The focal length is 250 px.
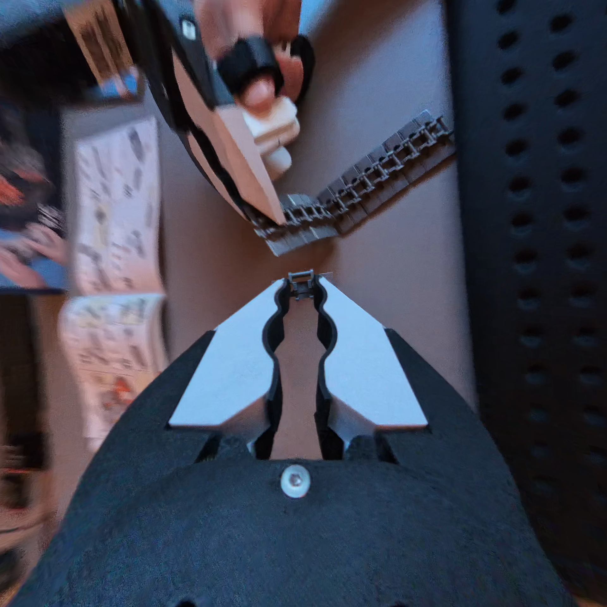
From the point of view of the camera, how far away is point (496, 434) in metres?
0.155

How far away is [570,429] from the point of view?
5.59 inches

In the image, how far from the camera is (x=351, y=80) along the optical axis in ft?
0.655

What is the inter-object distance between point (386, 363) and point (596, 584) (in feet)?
0.654

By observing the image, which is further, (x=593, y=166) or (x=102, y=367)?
(x=102, y=367)

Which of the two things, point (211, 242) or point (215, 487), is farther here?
point (211, 242)

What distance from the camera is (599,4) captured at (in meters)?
0.136

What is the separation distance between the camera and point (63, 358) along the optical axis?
0.326 meters

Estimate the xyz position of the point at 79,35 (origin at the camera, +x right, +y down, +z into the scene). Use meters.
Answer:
(-0.130, -0.155, 0.147)

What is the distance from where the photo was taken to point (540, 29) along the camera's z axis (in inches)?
5.67

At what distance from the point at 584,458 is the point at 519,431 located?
0.100 feet

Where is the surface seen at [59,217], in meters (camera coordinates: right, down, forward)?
(-0.298, -0.106, 0.311)

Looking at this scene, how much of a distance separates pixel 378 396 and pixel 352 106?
0.223 metres

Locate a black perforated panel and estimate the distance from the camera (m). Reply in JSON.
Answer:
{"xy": [538, 229], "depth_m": 0.146}

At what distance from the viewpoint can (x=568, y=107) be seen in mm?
141

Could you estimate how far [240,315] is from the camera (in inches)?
4.05

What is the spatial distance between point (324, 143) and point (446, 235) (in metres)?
0.121
